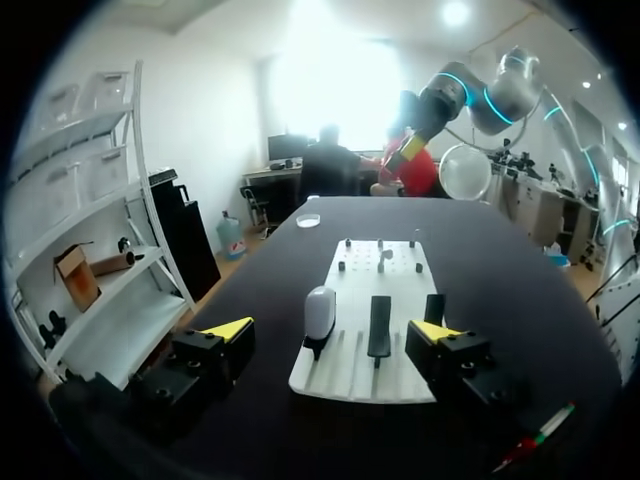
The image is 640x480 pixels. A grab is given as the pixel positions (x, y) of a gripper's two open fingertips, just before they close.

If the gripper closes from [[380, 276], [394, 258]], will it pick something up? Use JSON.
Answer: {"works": true}

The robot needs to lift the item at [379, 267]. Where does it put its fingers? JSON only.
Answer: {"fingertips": [[375, 259], [394, 273]]}

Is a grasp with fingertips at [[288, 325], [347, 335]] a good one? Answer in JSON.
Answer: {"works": true}

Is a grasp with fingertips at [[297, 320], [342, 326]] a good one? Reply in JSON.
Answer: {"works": true}

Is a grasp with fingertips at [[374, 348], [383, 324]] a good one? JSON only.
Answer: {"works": false, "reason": "too_narrow"}

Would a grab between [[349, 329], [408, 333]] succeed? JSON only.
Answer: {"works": true}

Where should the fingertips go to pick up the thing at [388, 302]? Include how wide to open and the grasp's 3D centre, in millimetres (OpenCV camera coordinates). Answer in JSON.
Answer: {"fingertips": [[358, 336], [399, 337]], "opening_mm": 42, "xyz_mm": [50, 93, 193]}

